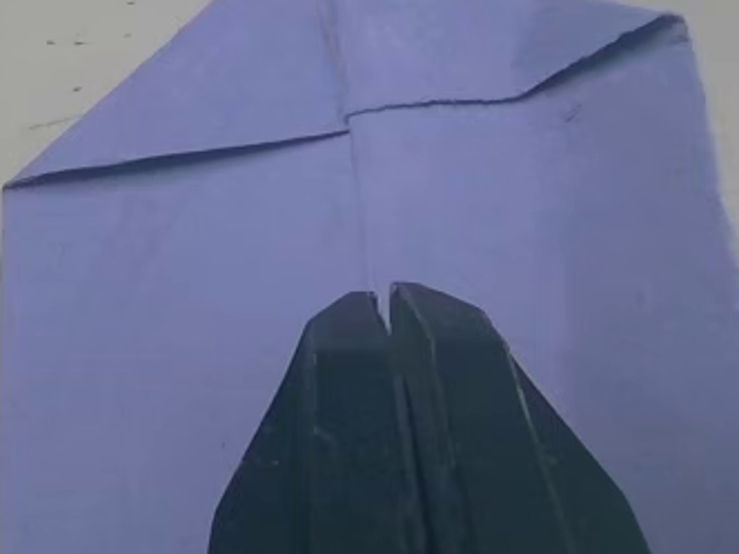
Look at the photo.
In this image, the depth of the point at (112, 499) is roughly 9.8 cm.
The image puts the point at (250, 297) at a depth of 11.0 cm.
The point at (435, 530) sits 6.2 cm from the camera.
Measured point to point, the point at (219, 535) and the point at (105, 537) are 3.5 cm apart.
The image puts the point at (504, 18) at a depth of 13.0 cm.
